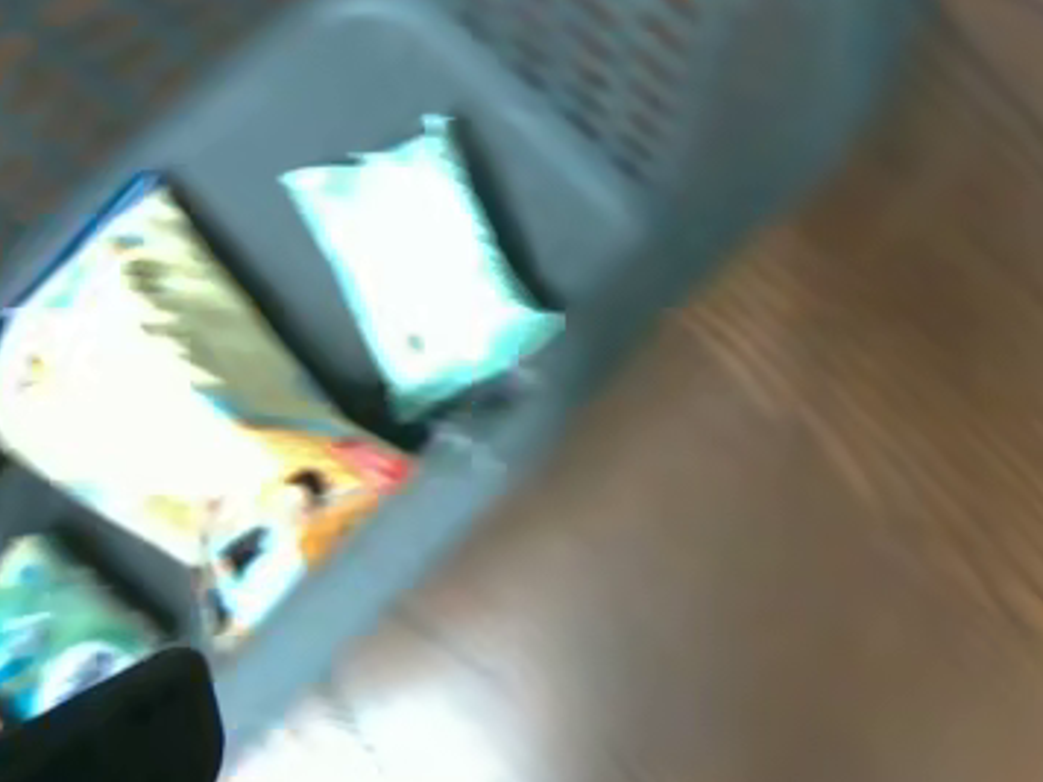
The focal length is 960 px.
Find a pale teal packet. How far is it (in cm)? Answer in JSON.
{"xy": [417, 267], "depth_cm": 42.2}
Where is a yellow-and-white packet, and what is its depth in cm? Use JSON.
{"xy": [165, 396], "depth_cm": 37.3}
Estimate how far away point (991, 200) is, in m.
0.513
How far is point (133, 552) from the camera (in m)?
0.424
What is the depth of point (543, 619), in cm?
46.0
